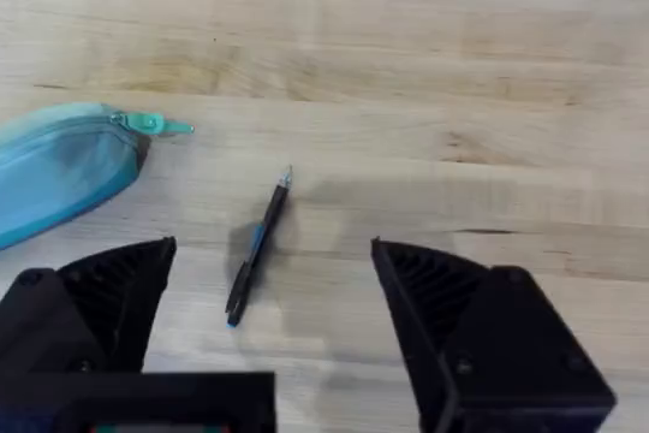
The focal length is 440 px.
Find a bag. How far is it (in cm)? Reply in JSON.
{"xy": [6, 182], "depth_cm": 31.6}
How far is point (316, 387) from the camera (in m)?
0.38
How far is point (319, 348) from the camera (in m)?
0.38
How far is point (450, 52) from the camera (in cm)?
38.5
